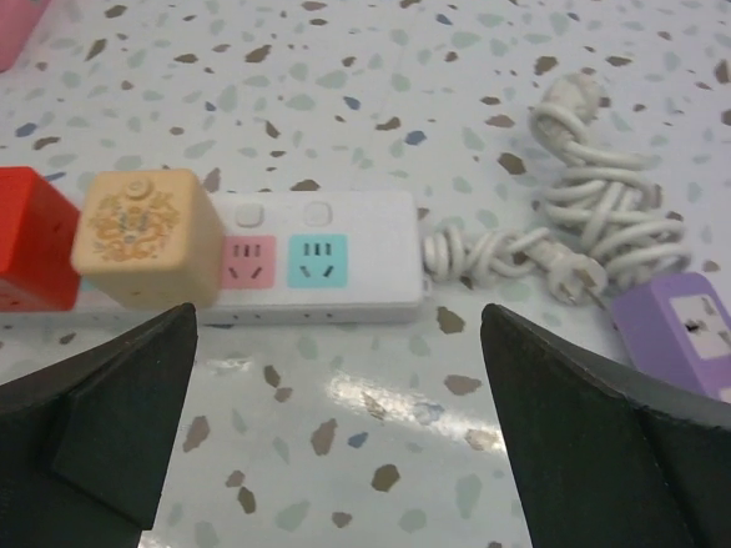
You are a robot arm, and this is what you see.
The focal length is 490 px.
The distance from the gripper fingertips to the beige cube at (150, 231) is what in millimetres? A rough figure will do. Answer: 123 millimeters.
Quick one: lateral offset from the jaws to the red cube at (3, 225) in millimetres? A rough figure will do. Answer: Left: 160 millimeters.
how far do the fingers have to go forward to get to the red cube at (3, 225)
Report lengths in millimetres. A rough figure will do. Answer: 78 millimeters.
